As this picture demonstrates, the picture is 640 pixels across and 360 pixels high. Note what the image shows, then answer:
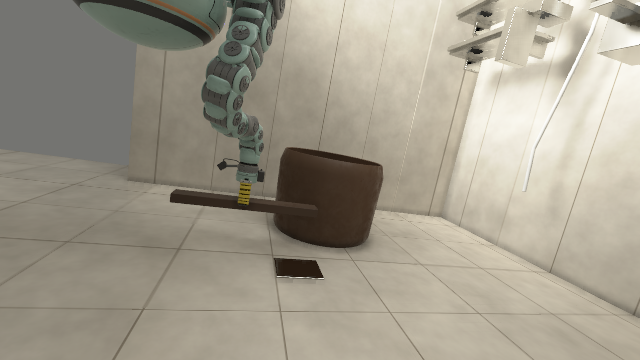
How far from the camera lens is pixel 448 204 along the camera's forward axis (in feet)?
6.53

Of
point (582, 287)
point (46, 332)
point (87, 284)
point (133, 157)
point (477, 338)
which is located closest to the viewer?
point (46, 332)

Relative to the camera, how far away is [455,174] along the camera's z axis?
196.2 centimetres

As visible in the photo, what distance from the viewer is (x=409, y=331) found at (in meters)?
0.69

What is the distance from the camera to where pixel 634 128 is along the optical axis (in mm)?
1074

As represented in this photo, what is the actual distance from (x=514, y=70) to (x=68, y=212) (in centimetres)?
227.1

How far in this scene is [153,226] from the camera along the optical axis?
101.4cm

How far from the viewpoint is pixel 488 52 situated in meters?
1.54

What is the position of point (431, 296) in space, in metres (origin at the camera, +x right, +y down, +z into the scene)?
(0.355, 0.371, 0.879)

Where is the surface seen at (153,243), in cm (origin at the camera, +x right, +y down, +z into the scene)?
(-53.7, 20.5, 89.0)

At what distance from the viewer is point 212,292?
0.70 meters

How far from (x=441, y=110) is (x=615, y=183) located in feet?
3.20

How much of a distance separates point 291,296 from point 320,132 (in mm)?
1148

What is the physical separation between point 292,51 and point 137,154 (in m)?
1.03

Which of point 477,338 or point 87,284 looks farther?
point 477,338

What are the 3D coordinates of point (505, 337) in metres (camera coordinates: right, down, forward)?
(0.494, 0.420, 0.736)

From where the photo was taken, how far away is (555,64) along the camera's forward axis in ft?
4.58

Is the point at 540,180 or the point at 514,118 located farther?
the point at 514,118

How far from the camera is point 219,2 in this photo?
0.64 metres

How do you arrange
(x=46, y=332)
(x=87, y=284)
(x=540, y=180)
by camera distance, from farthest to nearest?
1. (x=540, y=180)
2. (x=87, y=284)
3. (x=46, y=332)

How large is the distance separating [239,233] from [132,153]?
0.89 metres

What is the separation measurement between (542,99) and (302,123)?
1.29 metres

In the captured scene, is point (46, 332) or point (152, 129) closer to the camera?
point (46, 332)
